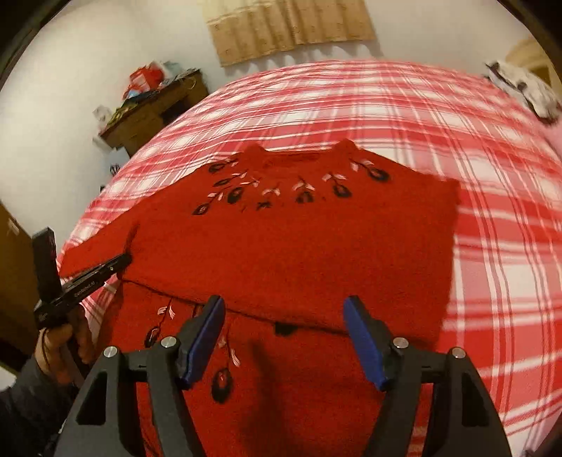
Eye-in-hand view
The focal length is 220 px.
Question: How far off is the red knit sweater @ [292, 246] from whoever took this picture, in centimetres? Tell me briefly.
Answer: From the lens, the red knit sweater @ [292, 246] is about 20.0 cm away.

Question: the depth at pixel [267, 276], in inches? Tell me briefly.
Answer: The z-distance from the camera to pixel [267, 276] is 7.3 in.

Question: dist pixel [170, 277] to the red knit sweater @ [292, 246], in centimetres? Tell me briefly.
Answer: Measured point to point, pixel [170, 277] and the red knit sweater @ [292, 246] are 14.3 cm apart.

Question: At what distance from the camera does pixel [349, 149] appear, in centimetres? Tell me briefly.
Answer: The depth of pixel [349, 149] is 27.2 cm.

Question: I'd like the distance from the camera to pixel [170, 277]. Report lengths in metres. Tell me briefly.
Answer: Looking through the camera, pixel [170, 277] is about 0.217 m away.

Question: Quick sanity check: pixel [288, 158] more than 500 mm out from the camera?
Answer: no

